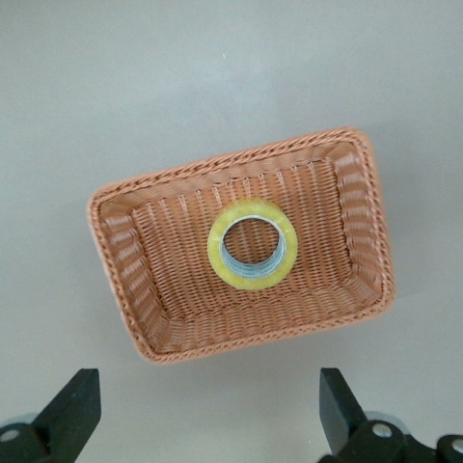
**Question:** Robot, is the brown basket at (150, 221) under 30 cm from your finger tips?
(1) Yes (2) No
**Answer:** 2

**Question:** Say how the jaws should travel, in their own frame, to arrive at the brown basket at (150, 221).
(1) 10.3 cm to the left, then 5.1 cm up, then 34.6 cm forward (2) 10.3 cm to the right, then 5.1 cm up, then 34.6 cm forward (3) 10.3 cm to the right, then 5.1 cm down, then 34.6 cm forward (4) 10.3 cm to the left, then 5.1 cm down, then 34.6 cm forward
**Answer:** 1

